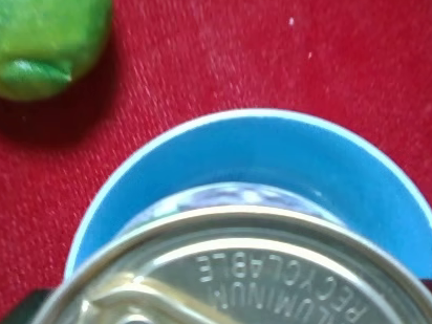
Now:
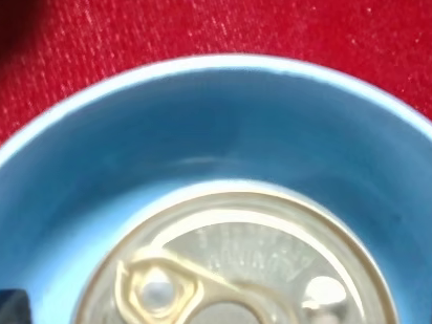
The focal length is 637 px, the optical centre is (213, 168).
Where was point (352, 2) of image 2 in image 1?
[324, 64]
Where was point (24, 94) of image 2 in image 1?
[109, 146]
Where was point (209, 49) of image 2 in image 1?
[229, 105]
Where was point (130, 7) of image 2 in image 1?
[174, 82]
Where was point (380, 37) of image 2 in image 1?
[345, 85]
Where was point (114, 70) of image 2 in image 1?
[167, 125]
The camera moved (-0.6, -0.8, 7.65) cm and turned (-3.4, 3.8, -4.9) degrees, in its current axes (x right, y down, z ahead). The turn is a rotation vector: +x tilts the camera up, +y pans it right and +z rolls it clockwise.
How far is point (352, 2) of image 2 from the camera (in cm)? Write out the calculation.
Same point in image 1: (324, 64)
Lens distortion: small
Without the rotation = (324, 64) rotated by (3.4, -3.8, 4.9) degrees = (292, 34)
Disparity in x = 292 - 352 = -60 px
Pixels from centre = 292 - 213 = 79 px
Depth = (focal length * move right - pixels from centre * move ahead) / disparity = (637 * (-0.6) - 79 * 7.65) / (-60) = (-382.2 - 604.35) / (-60) = -986.55 / (-60) = 16.4 cm
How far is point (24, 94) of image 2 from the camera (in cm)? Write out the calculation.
Same point in image 1: (109, 146)
Lens distortion: small
Without the rotation = (109, 146) rotated by (3.4, -3.8, 4.9) degrees = (69, 97)
Disparity in x = 69 - 24 = 45 px
Pixels from centre = 69 - 213 = -144 px
Depth = (focal length * move right - pixels from centre * move ahead) / disparity = (637 * (-0.6) - (-144) * 7.65) / 45 = (-382.2 - (-1101.6)) / 45 = 719.4 / 45 = 16.0 cm
